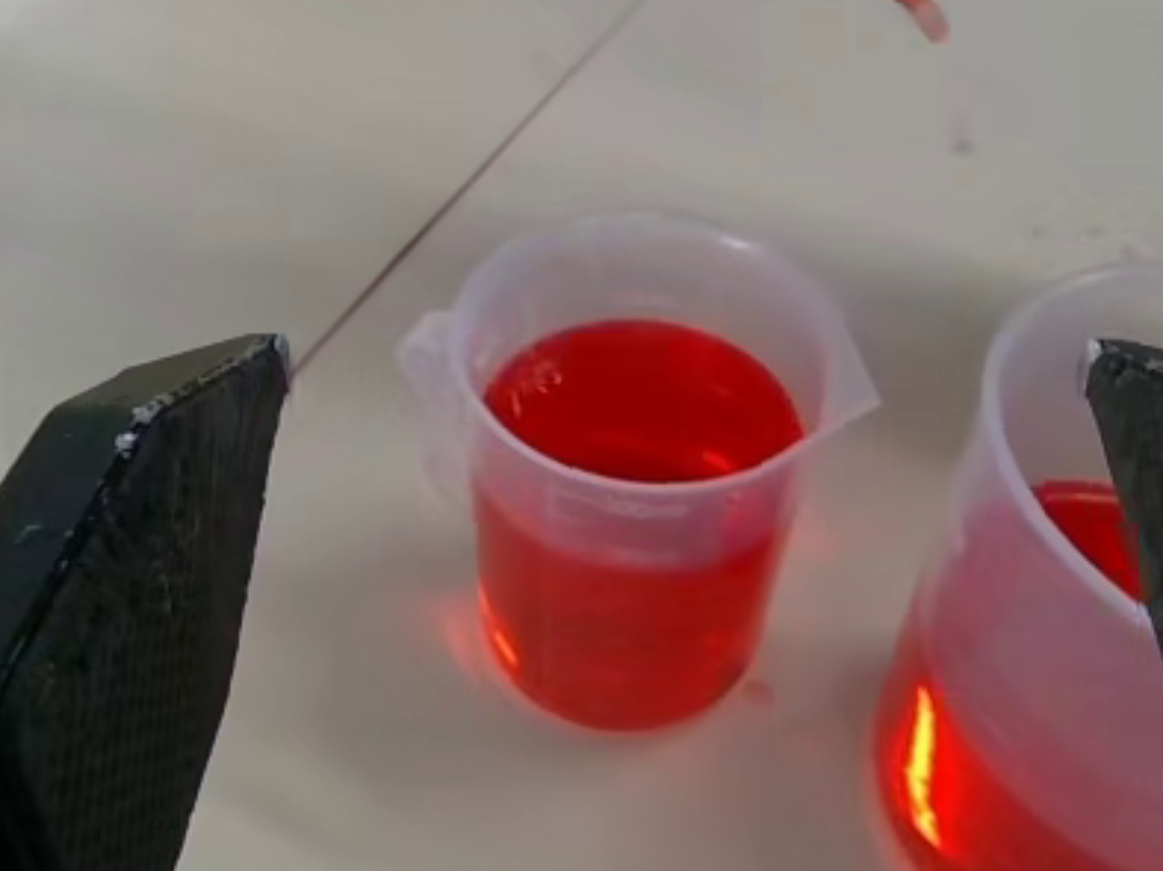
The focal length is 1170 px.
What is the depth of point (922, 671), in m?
0.21
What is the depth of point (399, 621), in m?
0.27
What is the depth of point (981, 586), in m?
0.18
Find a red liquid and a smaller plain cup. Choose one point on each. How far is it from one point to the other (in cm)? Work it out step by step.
Red liquid: pixel (642, 403), depth: about 25.3 cm
Smaller plain cup: pixel (621, 589), depth: about 21.5 cm
Difference in the image plane: about 3.1 cm
Depth difference = 25.3 - 21.5 = 3.8 cm
Straight-line distance = sqrt(difference in the image plane^2 + depth difference^2) = sqrt(3.1^2 + 3.8^2) = 4.9 cm
